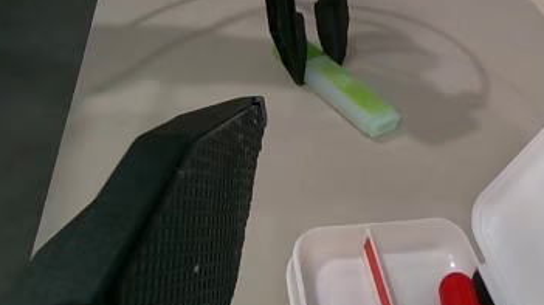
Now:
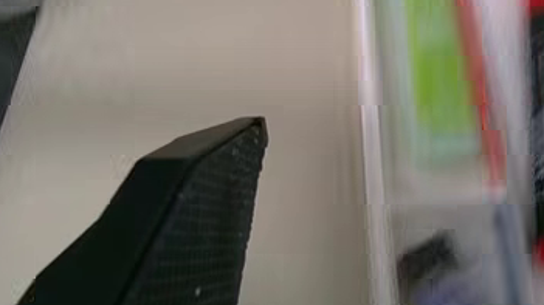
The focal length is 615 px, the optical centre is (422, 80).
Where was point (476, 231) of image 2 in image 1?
out of view
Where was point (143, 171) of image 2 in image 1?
on the gripper
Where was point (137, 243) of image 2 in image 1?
on the gripper
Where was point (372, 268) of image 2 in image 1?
out of view
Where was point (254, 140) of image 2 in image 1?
on the gripper
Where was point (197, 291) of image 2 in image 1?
on the gripper
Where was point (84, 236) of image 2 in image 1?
on the gripper
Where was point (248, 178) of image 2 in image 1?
on the gripper
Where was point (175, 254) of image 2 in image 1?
on the gripper
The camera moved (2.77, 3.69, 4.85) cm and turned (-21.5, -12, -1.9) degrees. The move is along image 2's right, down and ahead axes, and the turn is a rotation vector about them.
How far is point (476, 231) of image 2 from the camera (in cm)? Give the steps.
In image 1: out of view, so can't triangulate
Estimated depth ~ 19.4 cm
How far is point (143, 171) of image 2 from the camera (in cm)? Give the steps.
In image 1: it moves with the camera, so can't triangulate
Estimated depth ~ 7.2 cm
